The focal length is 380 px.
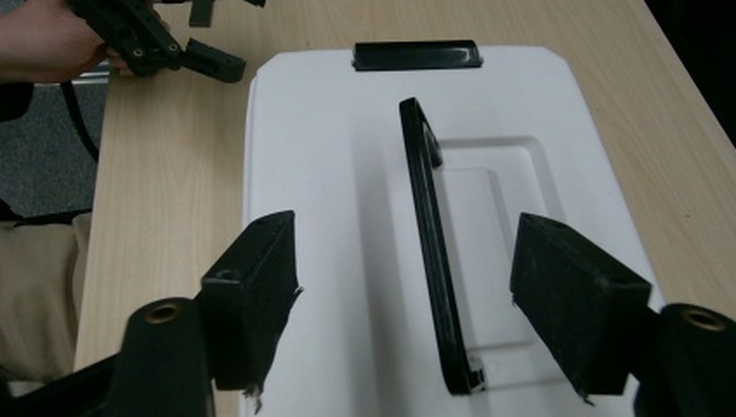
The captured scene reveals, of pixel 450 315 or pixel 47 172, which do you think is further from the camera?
pixel 47 172

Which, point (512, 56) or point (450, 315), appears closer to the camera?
point (450, 315)

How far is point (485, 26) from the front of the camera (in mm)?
413

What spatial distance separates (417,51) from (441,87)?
2.4 cm

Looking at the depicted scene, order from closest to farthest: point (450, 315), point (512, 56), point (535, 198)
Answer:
point (450, 315) → point (535, 198) → point (512, 56)

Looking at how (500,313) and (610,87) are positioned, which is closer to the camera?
(500,313)

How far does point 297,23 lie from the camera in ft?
1.305

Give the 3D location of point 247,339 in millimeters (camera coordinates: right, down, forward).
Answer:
(-22, 24, 69)

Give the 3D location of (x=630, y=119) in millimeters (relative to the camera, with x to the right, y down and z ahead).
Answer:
(265, -90, 377)

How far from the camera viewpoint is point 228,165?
1.083 ft

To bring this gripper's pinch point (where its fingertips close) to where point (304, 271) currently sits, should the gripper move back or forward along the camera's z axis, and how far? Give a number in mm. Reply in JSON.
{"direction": "forward", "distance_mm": 39}

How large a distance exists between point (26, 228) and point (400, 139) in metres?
0.408

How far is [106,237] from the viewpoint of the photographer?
299mm

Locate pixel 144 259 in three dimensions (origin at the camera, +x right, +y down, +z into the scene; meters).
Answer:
(-0.175, 0.040, 0.295)

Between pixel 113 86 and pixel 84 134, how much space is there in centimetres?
13.7

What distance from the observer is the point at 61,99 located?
108.2cm

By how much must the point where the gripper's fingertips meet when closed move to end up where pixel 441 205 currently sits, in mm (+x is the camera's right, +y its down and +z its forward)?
(25, -8, 59)

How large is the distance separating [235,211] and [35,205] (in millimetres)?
996

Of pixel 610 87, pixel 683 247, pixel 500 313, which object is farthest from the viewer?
pixel 610 87

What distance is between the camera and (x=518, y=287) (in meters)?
0.097

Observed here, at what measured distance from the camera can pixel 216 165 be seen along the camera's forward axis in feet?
1.081

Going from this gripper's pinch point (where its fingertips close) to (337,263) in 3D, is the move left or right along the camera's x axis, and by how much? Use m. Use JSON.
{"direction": "left", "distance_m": 0.021}

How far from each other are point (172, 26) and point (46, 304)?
29.4 centimetres

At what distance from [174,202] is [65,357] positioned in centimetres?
19.1

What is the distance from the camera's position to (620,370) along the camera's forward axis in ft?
0.232

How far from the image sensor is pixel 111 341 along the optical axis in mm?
270

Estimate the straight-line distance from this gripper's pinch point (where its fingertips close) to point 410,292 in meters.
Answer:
0.048
